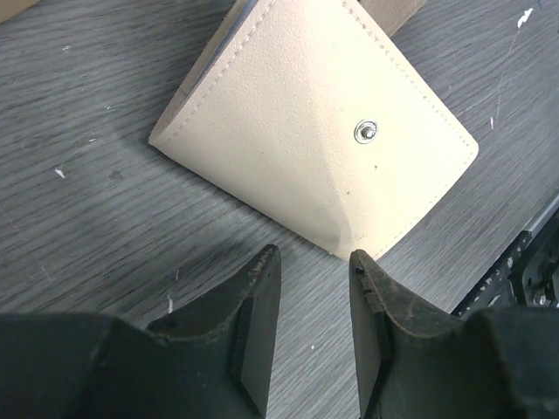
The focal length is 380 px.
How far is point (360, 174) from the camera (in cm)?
13.6
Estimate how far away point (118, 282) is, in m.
0.124
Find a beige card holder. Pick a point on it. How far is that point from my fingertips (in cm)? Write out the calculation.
Where the fingertips would meet: pixel (313, 257), depth ~ 14.9 cm
Beige card holder: pixel (305, 120), depth ~ 11.8 cm
Ahead = object depth - fingertip depth = 11.8 - 14.9 = -3.1 cm
Right of the fingertips ~ -0.2 cm
Down from the fingertips ~ -4.7 cm
Total distance = sqrt(ahead**2 + right**2 + down**2) = sqrt((-3.1)**2 + (-0.2)**2 + (-4.7)**2) = 5.6 cm
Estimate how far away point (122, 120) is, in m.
0.121
